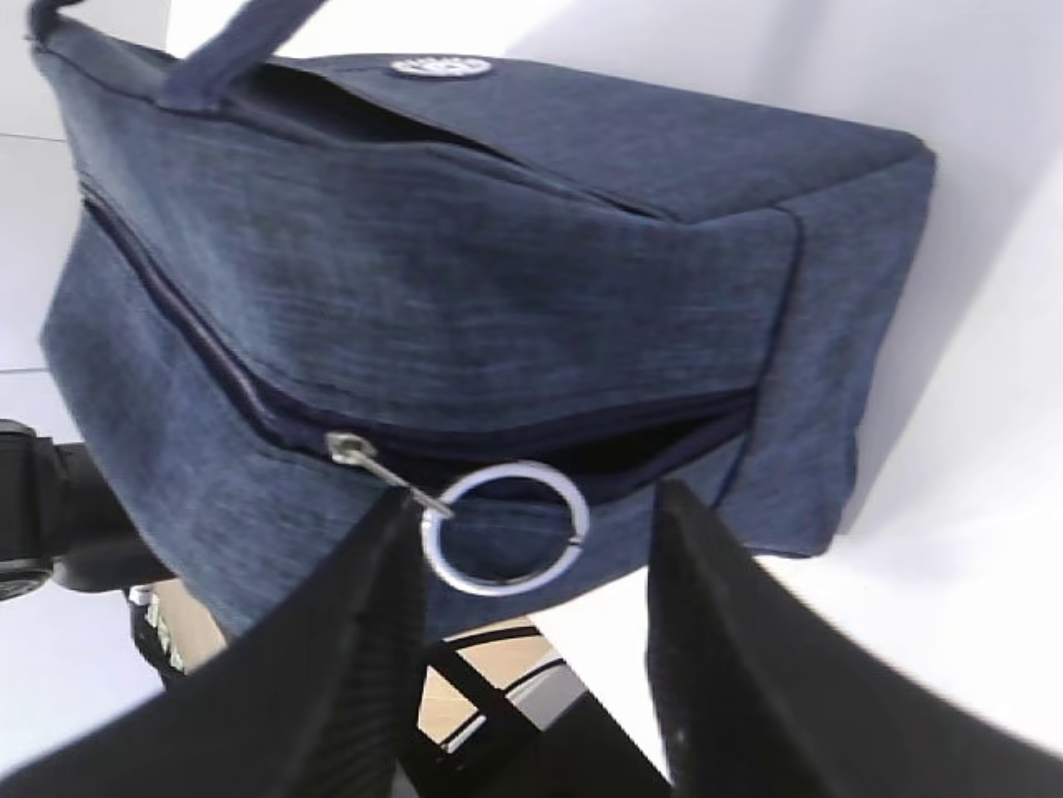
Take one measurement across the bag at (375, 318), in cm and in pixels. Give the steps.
Actual size ≈ 25.0 cm
Edges: (50, 311), (882, 331)
Apparent size = sqrt((882 - 50)^2 + (331 - 311)^2) = 832 px
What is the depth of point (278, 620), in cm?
8.2
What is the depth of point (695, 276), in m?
0.163
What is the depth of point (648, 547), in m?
0.110
